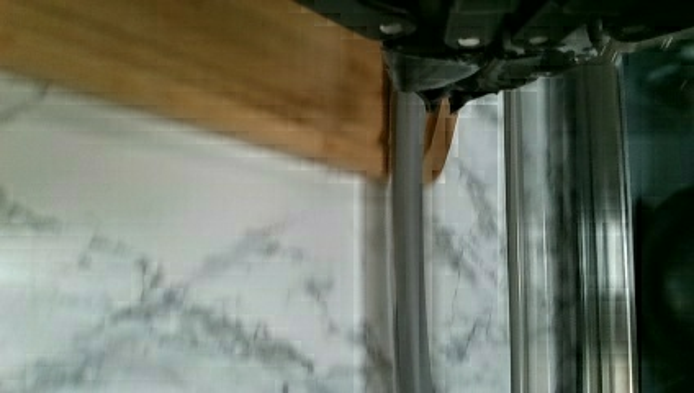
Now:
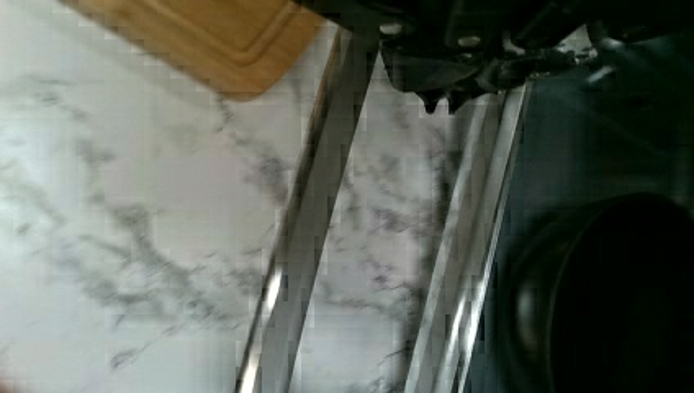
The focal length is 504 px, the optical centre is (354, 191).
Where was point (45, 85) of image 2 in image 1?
[263, 237]
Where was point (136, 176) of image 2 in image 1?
[353, 293]
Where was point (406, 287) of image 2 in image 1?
[549, 301]
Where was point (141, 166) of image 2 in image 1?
[355, 281]
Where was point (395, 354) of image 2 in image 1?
[555, 362]
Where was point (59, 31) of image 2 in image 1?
[260, 176]
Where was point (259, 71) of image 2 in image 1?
[433, 155]
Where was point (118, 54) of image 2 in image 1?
[311, 179]
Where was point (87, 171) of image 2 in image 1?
[317, 306]
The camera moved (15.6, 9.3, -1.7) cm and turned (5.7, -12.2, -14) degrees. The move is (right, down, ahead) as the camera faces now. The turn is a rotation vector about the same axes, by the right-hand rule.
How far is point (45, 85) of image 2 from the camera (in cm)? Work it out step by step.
Match in image 1: (263, 237)
Lens distortion: small
Corrected for the turn = (263, 237) rotated by (-5.7, 12.2, 14) degrees = (355, 276)
Shift in x = 355 − 45 = 310 px
Pixels from centre = 355 − 354 = 1 px
Depth = (focal length × move right − pixels from centre × move ahead) / shift = (504 × 15.6 − 1 × (-1.7)) / 310 = (7862.4 − (-1.7)) / 310 = 7864.1 / 310 = 25.4 cm
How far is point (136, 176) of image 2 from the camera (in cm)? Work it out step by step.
Match in image 1: (353, 293)
Lens distortion: small
Corrected for the turn = (353, 293) rotated by (-5.7, 12.2, 14) degrees = (430, 358)
Shift in x = 430 − 136 = 294 px
Pixels from centre = 430 − 354 = 76 px
Depth = (focal length × move right − pixels from centre × move ahead) / shift = (504 × 15.6 − 76 × (-1.7)) / 294 = (7862.4 − (-129.2)) / 294 = 7991.6 / 294 = 27.2 cm
